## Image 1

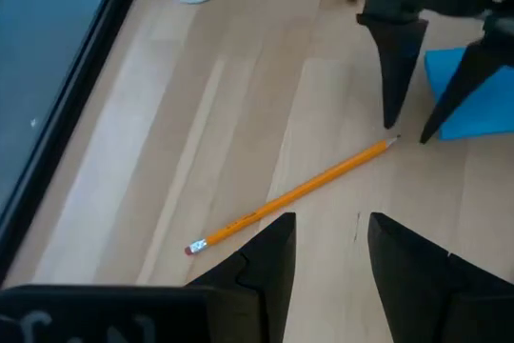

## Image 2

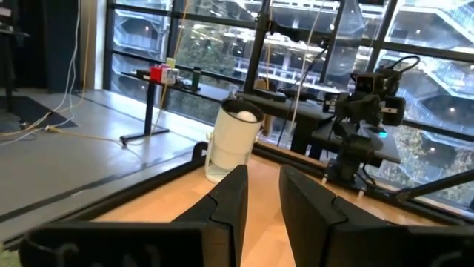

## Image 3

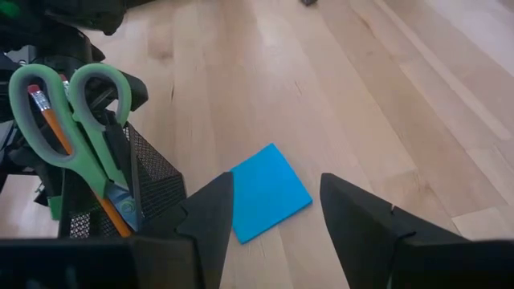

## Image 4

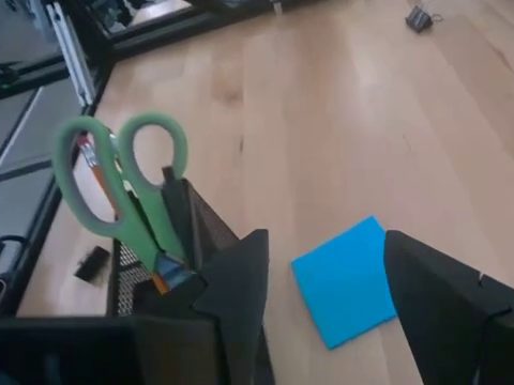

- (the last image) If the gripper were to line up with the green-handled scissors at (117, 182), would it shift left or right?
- Left
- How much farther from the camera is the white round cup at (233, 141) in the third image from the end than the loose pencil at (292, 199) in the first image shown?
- 0.292 m
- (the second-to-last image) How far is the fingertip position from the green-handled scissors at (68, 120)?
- 0.169 m
